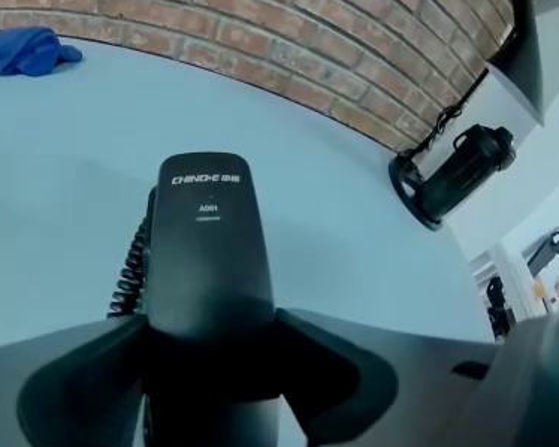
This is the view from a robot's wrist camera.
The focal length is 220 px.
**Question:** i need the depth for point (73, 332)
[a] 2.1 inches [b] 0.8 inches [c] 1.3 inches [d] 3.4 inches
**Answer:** a

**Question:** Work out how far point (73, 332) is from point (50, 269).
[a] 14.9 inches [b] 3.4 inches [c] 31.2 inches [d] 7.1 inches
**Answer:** b

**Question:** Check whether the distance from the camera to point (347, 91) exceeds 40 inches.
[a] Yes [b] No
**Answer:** b

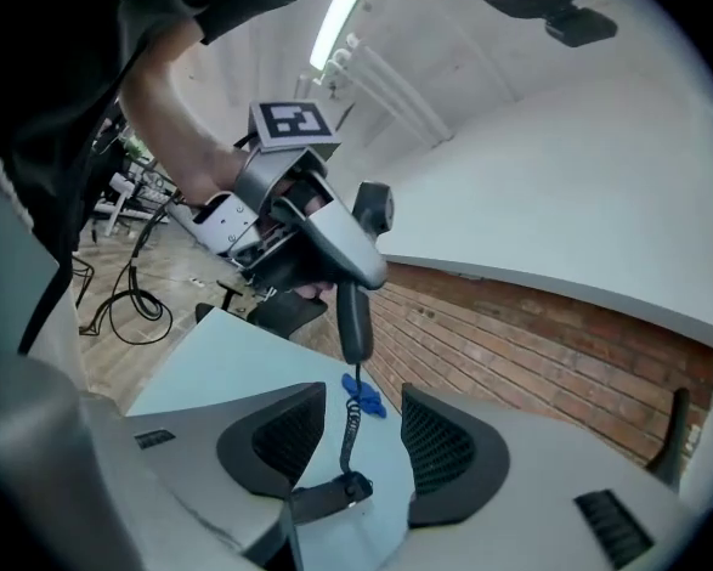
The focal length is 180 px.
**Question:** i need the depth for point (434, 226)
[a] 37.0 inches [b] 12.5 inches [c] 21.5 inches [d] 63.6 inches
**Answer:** a

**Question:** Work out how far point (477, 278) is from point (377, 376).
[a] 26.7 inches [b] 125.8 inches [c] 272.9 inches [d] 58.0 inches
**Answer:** a

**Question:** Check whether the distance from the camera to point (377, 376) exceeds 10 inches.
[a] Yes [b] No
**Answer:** a

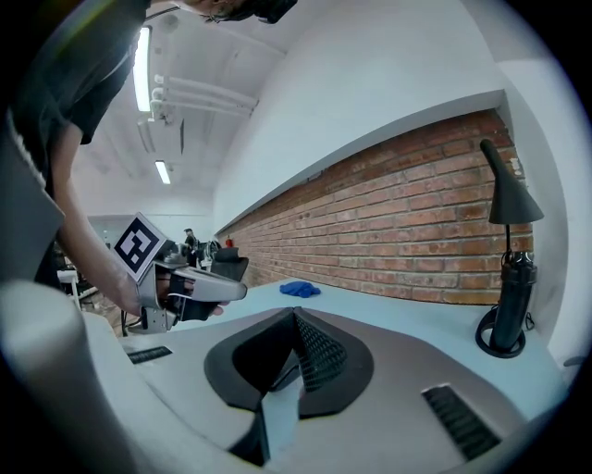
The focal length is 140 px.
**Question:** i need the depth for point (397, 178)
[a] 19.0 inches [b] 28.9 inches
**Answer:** a

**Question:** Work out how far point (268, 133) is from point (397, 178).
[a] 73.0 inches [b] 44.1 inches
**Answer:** b

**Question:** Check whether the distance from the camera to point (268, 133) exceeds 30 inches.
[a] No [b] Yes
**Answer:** b

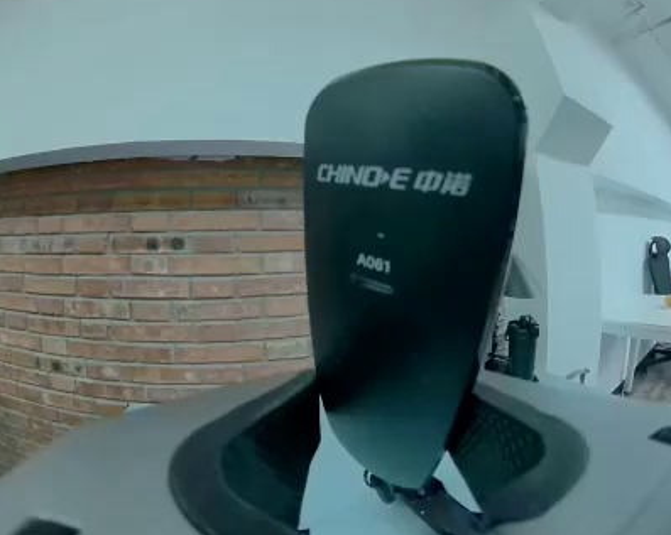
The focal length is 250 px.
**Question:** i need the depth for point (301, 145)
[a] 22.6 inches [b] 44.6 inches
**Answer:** a

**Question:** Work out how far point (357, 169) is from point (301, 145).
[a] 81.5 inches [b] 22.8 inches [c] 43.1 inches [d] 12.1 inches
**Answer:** b

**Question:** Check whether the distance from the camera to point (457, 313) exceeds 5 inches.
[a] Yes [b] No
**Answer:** b

